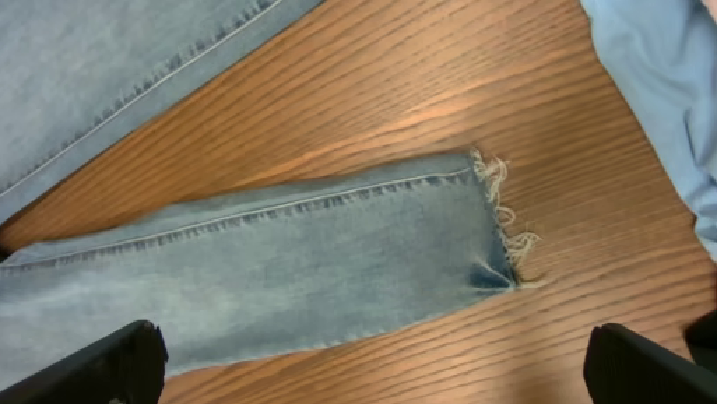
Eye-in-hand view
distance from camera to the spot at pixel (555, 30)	12 in.
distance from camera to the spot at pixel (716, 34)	11 in.
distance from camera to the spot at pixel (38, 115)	18 in.
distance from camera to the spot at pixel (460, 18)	13 in.
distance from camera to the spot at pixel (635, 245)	13 in.
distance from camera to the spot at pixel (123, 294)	19 in.
